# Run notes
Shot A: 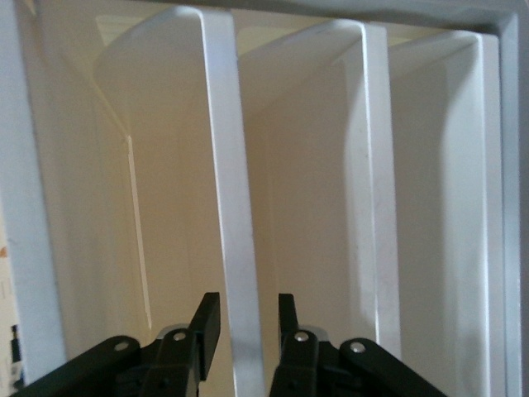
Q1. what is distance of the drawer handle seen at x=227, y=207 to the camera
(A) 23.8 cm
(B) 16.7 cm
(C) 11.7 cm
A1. (C)

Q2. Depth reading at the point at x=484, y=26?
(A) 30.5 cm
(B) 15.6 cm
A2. (B)

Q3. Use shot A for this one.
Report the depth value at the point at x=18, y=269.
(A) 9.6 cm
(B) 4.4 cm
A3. (A)

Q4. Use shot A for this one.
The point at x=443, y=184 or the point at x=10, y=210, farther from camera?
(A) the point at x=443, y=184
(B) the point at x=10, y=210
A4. (A)

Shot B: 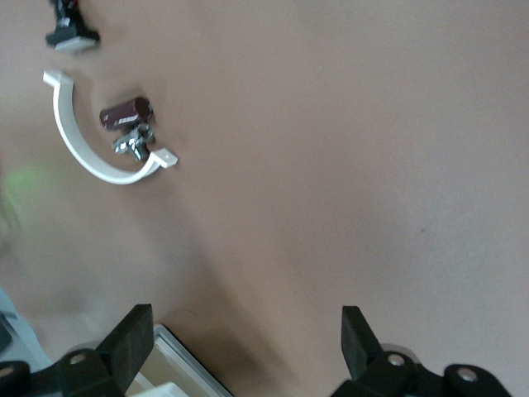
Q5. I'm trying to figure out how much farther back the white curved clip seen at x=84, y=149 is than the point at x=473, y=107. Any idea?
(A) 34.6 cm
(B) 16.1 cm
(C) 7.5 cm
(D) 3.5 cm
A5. (B)

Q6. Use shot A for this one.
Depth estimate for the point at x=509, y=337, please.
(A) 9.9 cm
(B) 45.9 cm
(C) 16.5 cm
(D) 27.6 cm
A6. (C)

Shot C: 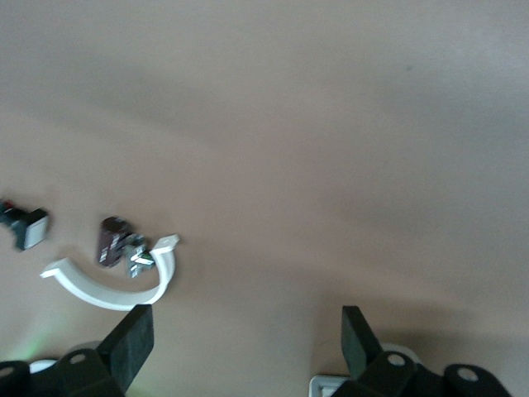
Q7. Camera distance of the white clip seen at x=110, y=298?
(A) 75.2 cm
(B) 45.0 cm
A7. (B)

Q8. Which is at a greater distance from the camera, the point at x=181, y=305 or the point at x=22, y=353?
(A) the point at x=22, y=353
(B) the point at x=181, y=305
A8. (A)

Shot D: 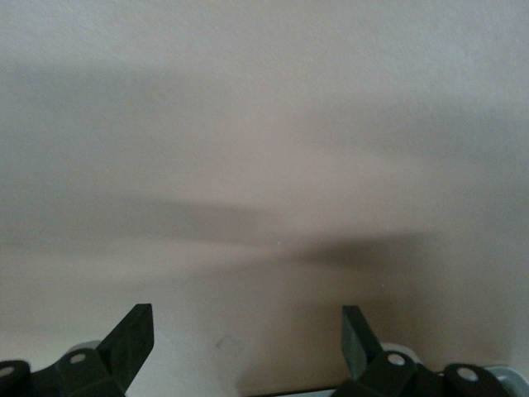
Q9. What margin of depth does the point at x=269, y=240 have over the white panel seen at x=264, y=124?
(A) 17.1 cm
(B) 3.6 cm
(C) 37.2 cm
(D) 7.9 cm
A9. (B)

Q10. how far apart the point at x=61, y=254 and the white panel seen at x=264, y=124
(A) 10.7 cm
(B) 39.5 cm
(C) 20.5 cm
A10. (C)

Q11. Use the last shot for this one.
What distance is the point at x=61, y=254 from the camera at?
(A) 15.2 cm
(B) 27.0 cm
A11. (B)

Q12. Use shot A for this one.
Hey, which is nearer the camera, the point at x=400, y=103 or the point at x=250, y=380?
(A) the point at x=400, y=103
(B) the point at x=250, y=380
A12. (B)

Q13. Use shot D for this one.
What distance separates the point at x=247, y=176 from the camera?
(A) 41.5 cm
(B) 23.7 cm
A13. (B)

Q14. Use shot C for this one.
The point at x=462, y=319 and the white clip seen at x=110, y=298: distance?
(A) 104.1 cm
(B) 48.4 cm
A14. (B)

